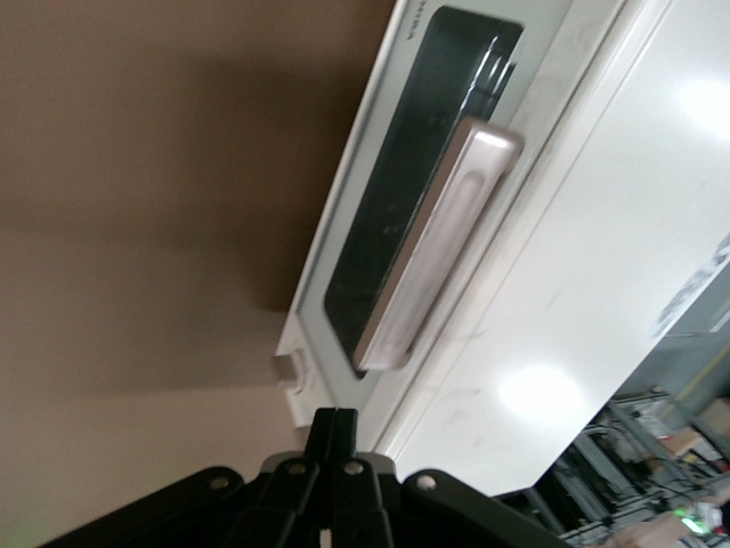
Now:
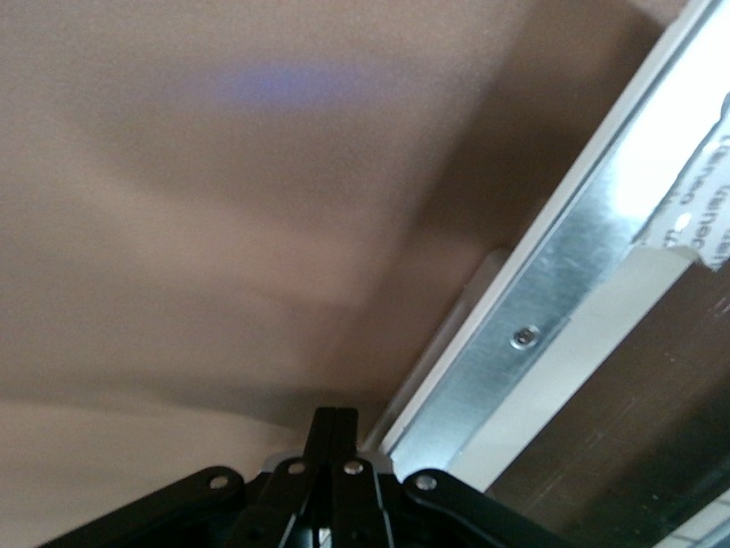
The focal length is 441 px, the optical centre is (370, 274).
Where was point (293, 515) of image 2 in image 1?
on the gripper
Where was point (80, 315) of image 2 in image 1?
out of view
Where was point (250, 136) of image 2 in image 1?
out of view
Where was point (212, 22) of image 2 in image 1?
out of view
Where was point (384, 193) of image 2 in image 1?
out of view
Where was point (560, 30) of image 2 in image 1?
out of view
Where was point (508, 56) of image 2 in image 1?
out of view
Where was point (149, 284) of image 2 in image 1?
out of view
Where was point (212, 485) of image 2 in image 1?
on the gripper
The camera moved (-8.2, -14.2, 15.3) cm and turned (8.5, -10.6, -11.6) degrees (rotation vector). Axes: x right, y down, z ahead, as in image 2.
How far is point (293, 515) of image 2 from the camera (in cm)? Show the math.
In image 1: it moves with the camera, so can't triangulate
Depth ≈ 9.0 cm
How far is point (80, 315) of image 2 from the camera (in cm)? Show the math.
In image 1: out of view, so can't triangulate
Depth ≈ 12.5 cm
